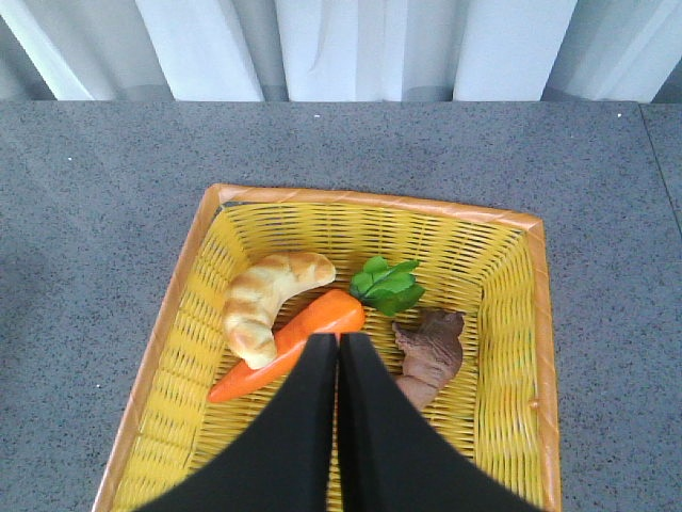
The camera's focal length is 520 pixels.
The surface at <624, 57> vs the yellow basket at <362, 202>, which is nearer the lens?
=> the yellow basket at <362, 202>
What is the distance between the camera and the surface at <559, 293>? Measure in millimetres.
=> roughly 470 mm
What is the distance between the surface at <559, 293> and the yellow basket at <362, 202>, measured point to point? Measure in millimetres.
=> roughly 196 mm
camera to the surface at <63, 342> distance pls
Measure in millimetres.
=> roughly 462 mm
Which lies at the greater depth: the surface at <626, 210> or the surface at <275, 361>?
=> the surface at <626, 210>
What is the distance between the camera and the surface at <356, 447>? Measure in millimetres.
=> roughly 73 mm
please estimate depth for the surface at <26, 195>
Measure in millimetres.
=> roughly 540 mm
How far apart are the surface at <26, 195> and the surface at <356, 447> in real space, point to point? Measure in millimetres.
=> roughly 571 mm
